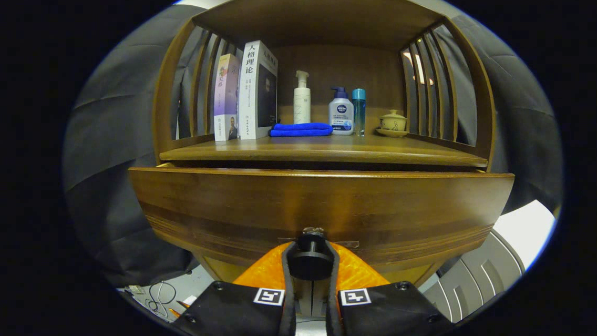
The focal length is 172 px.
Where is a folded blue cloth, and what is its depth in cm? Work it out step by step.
Location: (301, 130)
Edges: (270, 130), (332, 128)
Apparent size = √((332 − 270)² + (130 − 128)²) = 62 px
True size ≈ 13.4 cm
Distance = focal length × true size / apparent size = 172 × 13.4 / 62 = 37.2 cm
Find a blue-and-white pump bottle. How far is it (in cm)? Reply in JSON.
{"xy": [341, 112], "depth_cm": 37.5}
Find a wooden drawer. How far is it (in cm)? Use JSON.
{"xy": [321, 206], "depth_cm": 13.7}
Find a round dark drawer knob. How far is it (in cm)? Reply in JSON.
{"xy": [310, 258], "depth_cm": 10.9}
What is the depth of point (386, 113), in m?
0.464
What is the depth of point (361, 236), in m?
0.147
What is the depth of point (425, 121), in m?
0.348
